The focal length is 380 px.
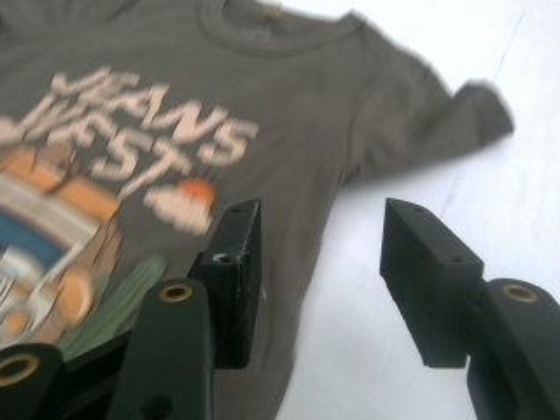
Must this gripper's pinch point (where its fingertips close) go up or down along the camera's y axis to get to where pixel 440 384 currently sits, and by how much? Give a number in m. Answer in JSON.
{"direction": "down", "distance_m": 0.061}

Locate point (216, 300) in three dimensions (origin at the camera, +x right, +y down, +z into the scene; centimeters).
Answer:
(-1.2, 1.8, 7.5)

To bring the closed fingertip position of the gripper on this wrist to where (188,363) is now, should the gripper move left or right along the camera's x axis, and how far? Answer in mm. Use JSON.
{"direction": "left", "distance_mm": 24}

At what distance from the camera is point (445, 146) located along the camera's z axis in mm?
222

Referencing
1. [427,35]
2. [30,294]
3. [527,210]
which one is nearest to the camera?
[30,294]

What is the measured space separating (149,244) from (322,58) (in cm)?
18.5

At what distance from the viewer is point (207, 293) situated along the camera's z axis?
0.234 ft

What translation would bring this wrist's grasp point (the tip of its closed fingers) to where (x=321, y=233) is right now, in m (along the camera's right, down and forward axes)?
(0.009, 0.005, 0.075)

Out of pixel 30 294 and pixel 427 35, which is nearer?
pixel 30 294

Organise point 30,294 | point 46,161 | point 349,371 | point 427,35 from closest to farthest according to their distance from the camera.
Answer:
point 349,371, point 30,294, point 46,161, point 427,35

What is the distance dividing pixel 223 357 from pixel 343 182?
0.144 m

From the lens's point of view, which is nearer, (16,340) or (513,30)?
(16,340)

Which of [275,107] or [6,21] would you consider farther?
[6,21]

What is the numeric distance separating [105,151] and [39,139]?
0.044m

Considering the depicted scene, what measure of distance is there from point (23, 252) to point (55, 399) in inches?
6.21

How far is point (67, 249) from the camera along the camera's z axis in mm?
184

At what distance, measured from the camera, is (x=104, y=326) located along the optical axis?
0.160m

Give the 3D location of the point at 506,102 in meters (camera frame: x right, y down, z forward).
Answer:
(0.149, -0.071, 0.245)

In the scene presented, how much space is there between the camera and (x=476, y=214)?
7.56 inches

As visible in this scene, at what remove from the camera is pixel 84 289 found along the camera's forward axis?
171mm

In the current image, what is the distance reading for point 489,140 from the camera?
8.79 inches

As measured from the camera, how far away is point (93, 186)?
0.208m

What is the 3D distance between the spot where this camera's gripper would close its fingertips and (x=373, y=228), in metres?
0.084

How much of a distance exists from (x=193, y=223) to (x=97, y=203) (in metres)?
0.053

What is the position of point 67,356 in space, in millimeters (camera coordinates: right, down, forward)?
(-83, 57, 150)

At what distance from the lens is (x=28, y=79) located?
0.893 ft

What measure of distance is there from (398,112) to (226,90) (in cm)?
11.5
